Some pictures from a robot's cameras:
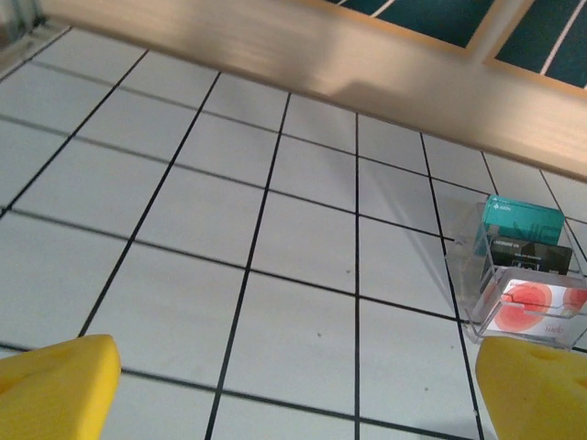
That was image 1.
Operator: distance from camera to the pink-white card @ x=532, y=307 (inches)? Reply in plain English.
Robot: From where the picture was taken, the pink-white card @ x=532, y=307 is about 12.5 in away.
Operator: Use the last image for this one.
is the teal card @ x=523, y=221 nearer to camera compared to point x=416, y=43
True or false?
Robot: True
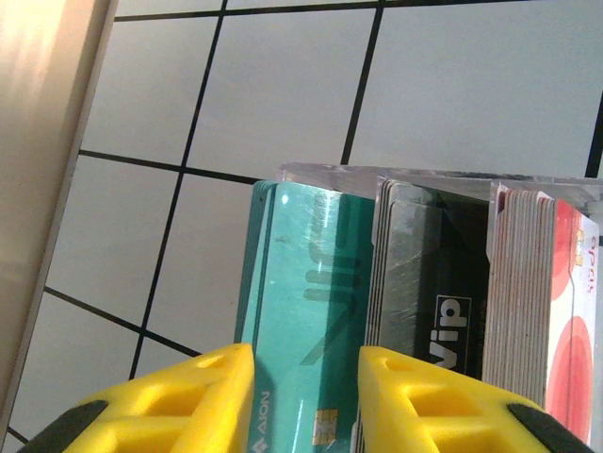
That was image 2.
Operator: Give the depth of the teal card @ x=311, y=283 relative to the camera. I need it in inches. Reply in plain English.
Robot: The camera is separated from the teal card @ x=311, y=283 by 4.6 in.
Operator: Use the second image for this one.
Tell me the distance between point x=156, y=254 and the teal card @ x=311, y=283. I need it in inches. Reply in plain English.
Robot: As the crow flies, point x=156, y=254 to the teal card @ x=311, y=283 is 5.5 in.
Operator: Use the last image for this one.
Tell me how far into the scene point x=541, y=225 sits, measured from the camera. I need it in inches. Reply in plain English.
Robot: As far as I can tell, point x=541, y=225 is 3.9 in from the camera.
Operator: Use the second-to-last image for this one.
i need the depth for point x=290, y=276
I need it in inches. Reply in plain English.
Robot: In camera coordinates, point x=290, y=276 has a depth of 12.5 in.
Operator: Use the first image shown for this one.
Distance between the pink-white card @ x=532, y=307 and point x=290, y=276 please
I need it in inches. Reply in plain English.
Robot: The distance separating the pink-white card @ x=532, y=307 and point x=290, y=276 is roughly 8.5 in.
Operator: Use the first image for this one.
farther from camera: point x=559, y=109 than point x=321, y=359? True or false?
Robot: True
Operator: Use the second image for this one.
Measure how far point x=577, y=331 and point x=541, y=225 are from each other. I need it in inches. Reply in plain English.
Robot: Straight-line distance, point x=577, y=331 to point x=541, y=225: 1.5 in.
